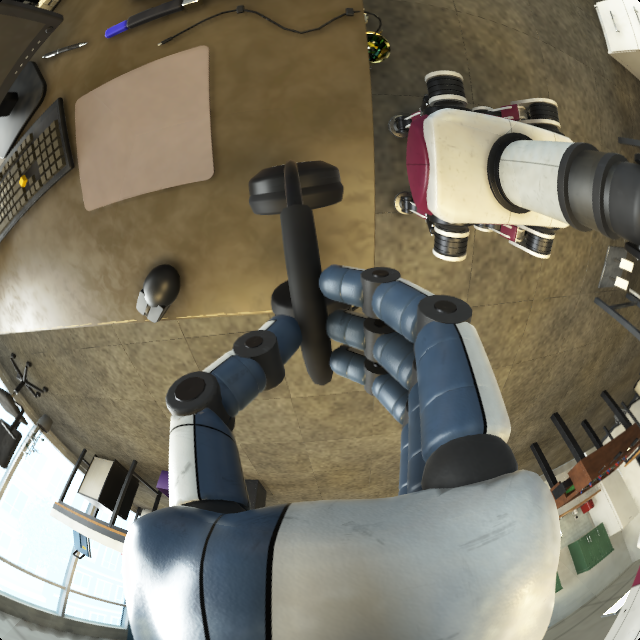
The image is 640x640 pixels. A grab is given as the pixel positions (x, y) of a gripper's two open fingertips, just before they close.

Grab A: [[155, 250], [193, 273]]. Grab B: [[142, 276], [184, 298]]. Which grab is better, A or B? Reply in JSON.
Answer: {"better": "B", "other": "misses"}

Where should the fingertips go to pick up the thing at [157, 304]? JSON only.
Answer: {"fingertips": [[141, 279], [179, 306]]}

